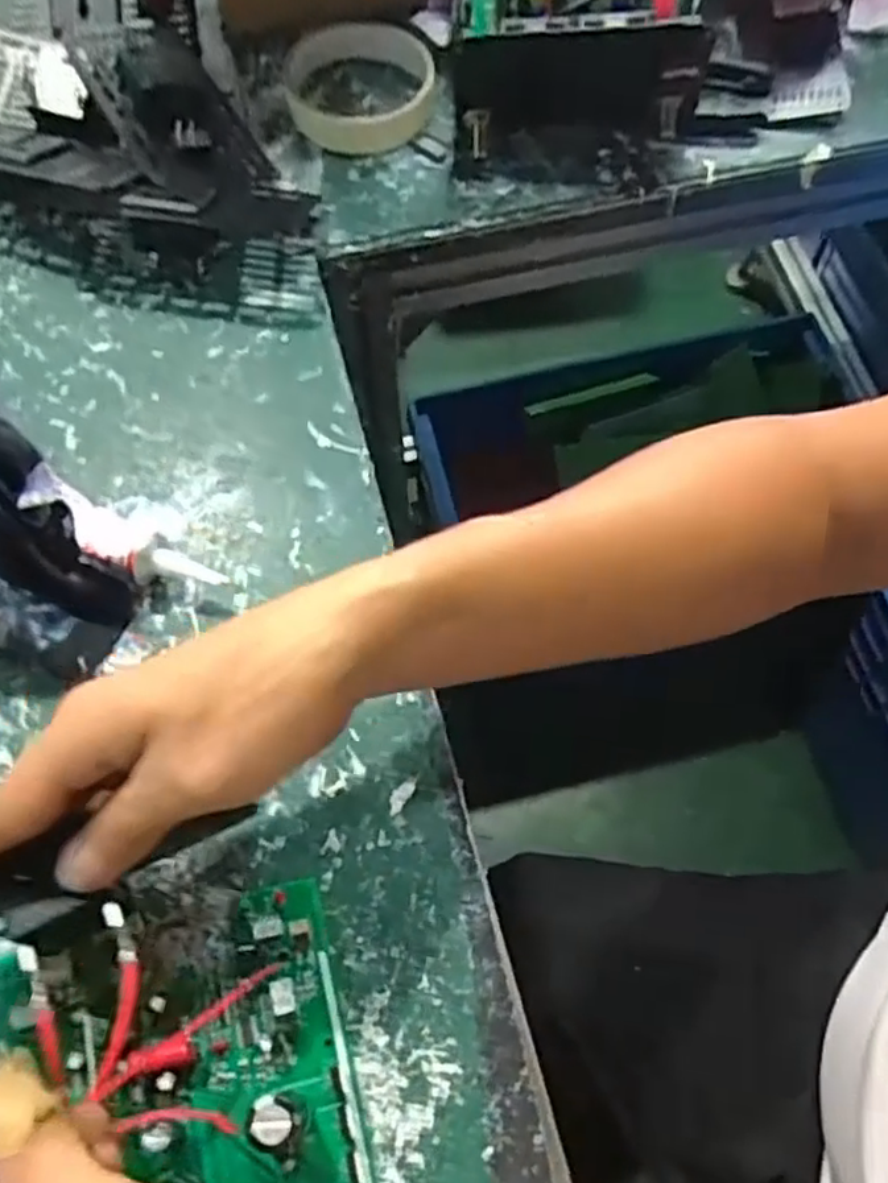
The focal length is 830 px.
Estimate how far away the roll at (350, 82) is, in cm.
48.0
